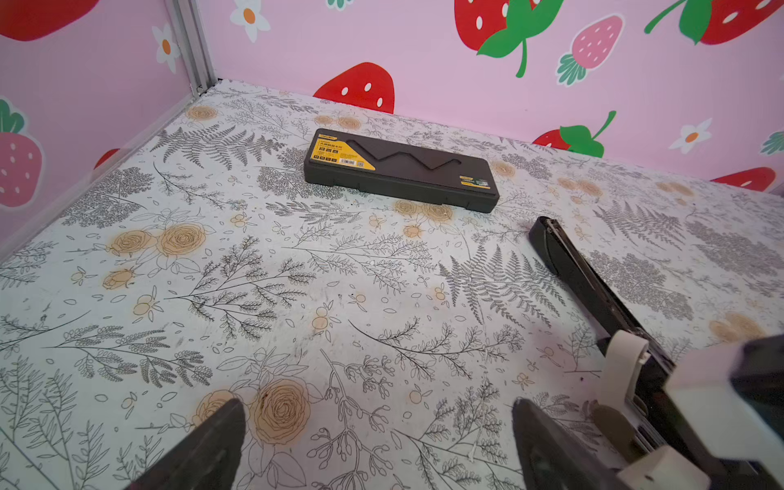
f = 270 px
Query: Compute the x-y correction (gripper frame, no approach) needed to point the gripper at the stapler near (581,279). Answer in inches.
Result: Move the gripper 8.2 in right and 2.2 in down.
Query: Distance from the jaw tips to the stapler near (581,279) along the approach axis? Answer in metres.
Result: Approximately 0.175 m.
